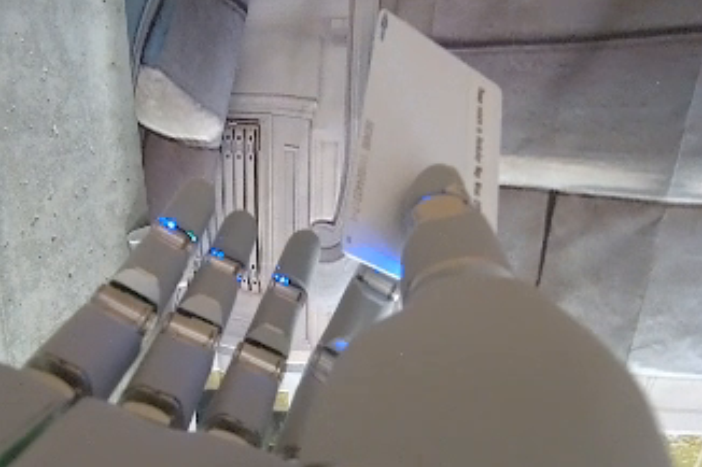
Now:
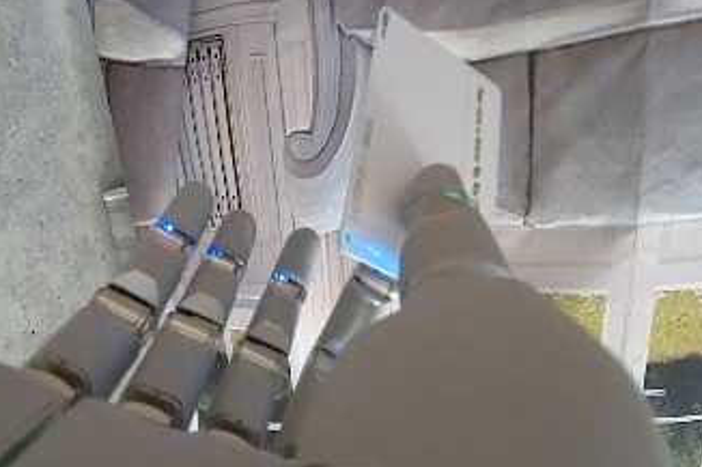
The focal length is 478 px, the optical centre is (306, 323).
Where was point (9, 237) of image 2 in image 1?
[40, 294]
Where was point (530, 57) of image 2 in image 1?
[551, 196]
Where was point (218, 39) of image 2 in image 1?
[254, 123]
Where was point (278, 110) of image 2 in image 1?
[305, 200]
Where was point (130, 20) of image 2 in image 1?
[172, 98]
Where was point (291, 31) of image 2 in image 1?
[327, 131]
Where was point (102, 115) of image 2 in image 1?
[134, 159]
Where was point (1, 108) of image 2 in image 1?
[41, 176]
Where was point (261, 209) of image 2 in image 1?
hidden
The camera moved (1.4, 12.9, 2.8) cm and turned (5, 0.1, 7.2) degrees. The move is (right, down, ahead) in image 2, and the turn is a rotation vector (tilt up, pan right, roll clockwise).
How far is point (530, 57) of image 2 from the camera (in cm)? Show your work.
Same point in image 1: (551, 196)
Lens distortion: small, but non-square pixels can throw off triangulation
Depth: about 45.7 cm
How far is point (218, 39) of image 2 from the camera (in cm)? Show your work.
Same point in image 1: (254, 123)
Lens distortion: small, but non-square pixels can throw off triangulation
Depth: about 49.6 cm
